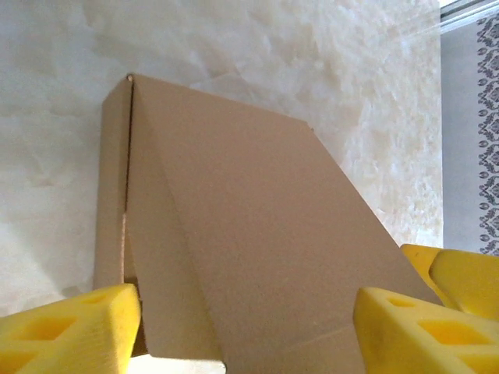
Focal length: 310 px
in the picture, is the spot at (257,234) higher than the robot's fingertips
Yes.
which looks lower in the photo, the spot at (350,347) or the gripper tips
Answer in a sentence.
In the photo, the spot at (350,347) appears lower than the gripper tips.
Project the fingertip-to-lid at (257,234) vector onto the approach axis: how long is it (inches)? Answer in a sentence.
The remaining forward travel before the fingers are even with the lid at (257,234) is 1.7 inches.
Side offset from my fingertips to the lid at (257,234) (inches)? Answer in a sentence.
The side offset from the fingertips to the lid at (257,234) works out to 0.2 inches to the right.
